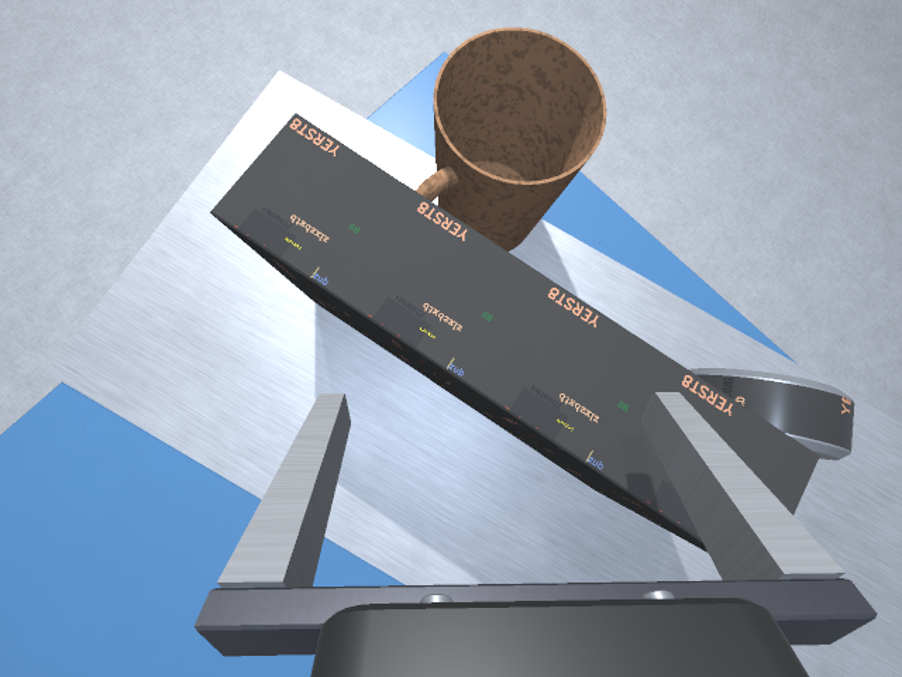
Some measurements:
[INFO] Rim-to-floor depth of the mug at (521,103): 0.10 m
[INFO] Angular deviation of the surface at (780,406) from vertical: 64 deg
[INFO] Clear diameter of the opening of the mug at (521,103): 0.08 m
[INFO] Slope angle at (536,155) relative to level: 87 deg
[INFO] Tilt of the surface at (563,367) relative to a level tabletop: 0 deg
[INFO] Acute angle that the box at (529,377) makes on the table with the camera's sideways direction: 33 deg
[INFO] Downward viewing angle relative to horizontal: 80 deg
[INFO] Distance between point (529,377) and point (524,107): 0.18 m
